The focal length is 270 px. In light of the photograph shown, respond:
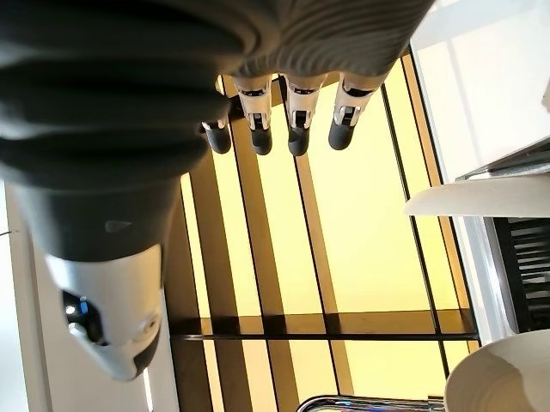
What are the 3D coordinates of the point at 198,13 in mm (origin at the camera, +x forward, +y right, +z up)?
(48, -11, 37)

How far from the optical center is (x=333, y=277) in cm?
102.2

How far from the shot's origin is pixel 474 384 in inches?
11.09

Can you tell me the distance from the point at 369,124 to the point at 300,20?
947 mm

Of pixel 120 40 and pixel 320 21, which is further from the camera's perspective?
pixel 320 21

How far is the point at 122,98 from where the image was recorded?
4.9 centimetres

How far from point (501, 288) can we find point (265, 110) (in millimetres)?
551

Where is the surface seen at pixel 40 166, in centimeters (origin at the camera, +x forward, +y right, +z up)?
(4.8, -3.9, 0.9)

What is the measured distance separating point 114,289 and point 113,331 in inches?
0.55

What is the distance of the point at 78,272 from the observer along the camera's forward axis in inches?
2.46

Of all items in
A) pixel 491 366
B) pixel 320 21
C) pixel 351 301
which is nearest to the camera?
pixel 320 21

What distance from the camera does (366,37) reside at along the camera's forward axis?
7.6cm

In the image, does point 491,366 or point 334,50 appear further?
point 491,366

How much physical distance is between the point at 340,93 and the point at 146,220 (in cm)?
11.1

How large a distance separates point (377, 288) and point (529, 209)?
888 mm

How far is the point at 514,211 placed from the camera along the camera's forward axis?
153 mm

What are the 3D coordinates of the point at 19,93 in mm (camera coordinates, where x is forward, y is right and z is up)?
(44, -40, 21)

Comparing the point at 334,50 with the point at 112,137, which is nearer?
the point at 112,137

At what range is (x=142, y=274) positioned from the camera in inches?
2.70

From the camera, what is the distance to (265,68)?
9.2 centimetres

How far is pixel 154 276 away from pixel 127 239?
0.015m

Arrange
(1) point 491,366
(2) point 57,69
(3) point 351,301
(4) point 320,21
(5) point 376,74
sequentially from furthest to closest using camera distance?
(3) point 351,301, (1) point 491,366, (5) point 376,74, (4) point 320,21, (2) point 57,69

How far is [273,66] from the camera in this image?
0.090 metres
